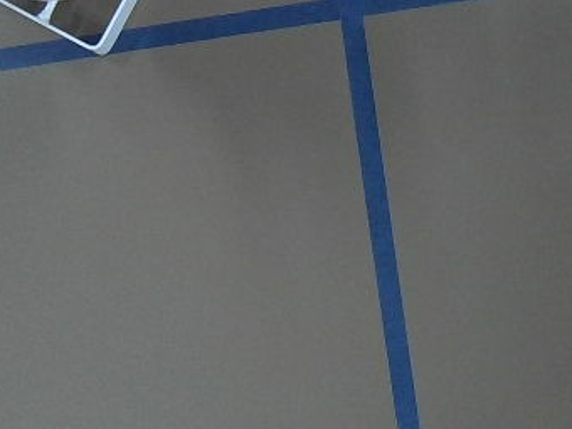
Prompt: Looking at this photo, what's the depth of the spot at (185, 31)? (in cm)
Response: Close to 34.1 centimeters.

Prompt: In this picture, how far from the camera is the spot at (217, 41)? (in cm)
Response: Looks like 34.1 centimeters.

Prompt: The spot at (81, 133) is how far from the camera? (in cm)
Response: 34.4 centimeters from the camera.

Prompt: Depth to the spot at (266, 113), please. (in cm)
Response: 34.1 centimeters or so.

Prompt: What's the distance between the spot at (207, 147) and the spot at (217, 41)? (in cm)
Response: Straight line: 4.6 centimeters.

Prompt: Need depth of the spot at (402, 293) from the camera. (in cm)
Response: Estimated at 34.3 centimeters.

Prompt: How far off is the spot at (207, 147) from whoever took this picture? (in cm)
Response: Its depth is about 34.3 centimeters.

